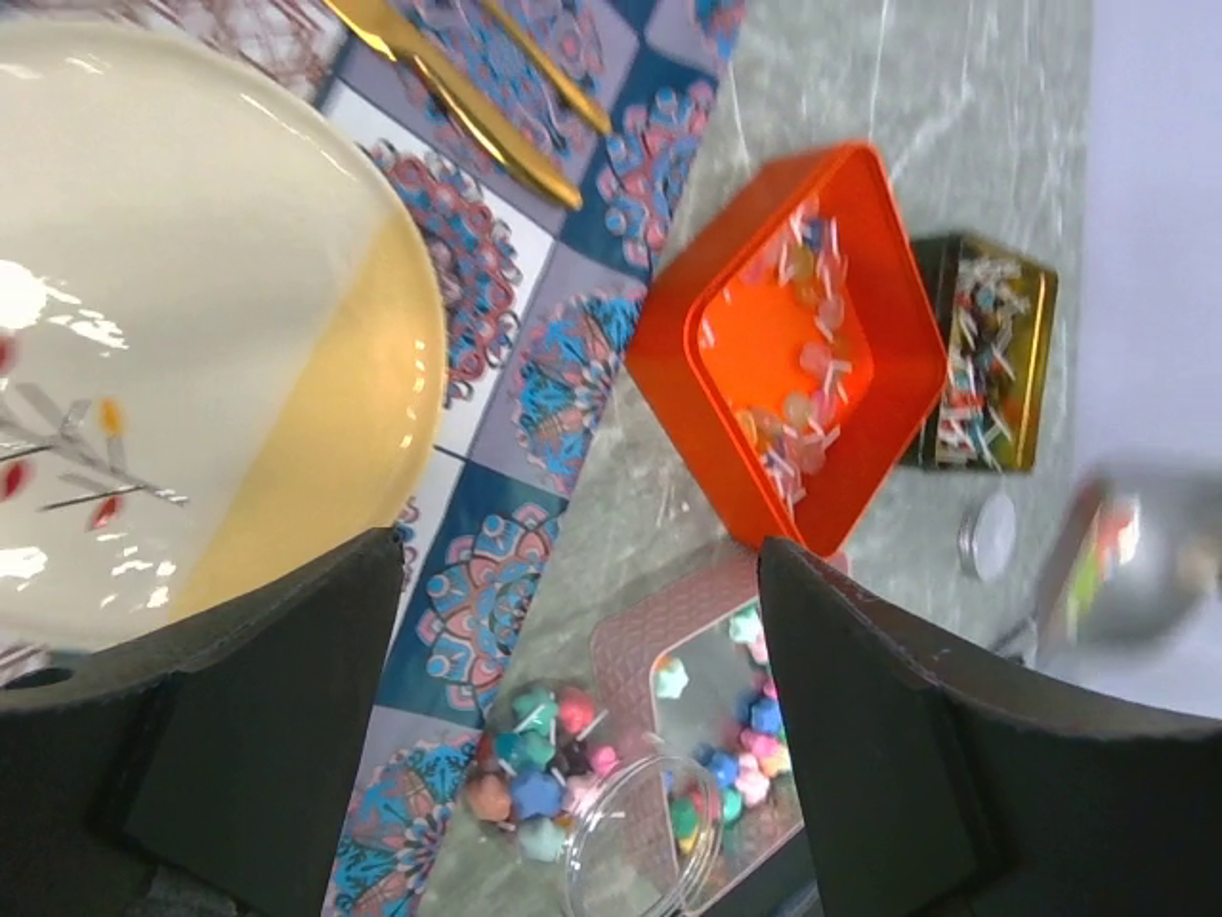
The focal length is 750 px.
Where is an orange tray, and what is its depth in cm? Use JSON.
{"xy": [669, 362], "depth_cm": 37.1}
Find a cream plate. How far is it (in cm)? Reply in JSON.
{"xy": [191, 325], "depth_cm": 26.3}
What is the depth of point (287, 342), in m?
0.283
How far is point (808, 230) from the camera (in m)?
0.465
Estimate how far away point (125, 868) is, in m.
0.069
